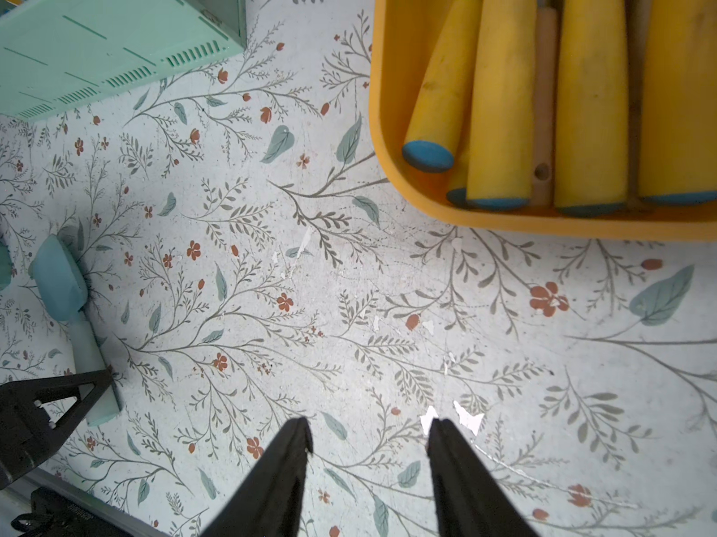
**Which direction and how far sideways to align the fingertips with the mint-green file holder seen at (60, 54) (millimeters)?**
249 millimeters left

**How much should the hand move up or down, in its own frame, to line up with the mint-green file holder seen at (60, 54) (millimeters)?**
120 millimeters up

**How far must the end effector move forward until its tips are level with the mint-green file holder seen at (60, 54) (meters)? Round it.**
0.22 meters

